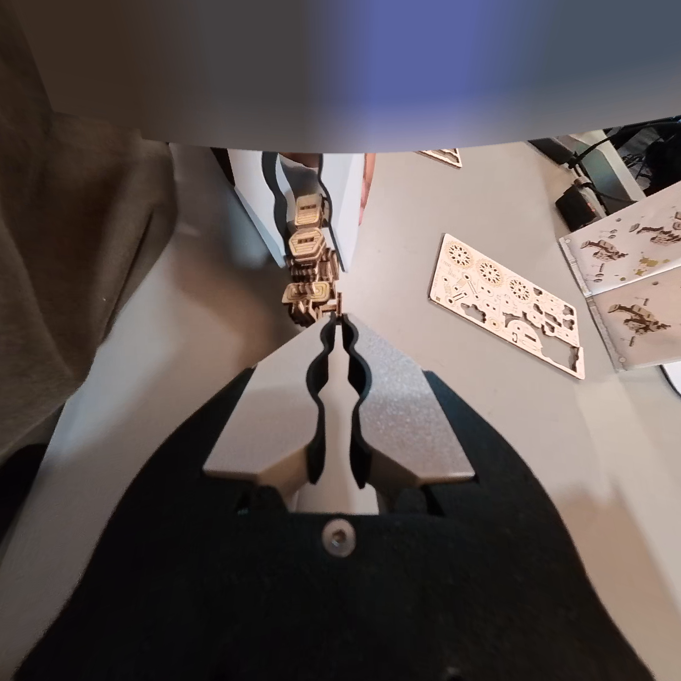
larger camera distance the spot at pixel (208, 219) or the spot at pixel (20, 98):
The spot at pixel (208, 219)
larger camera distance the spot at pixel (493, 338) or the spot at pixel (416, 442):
The spot at pixel (493, 338)
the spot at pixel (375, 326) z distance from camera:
22 cm
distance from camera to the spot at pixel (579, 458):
23 cm
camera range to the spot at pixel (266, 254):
21 cm
